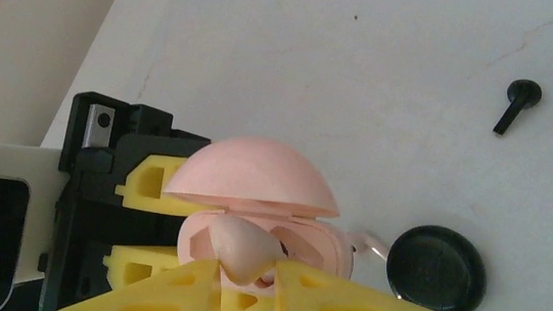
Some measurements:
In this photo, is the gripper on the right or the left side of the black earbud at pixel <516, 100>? Left.
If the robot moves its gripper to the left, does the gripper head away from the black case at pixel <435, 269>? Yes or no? Yes.
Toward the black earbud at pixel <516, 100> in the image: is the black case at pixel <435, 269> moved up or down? Up.
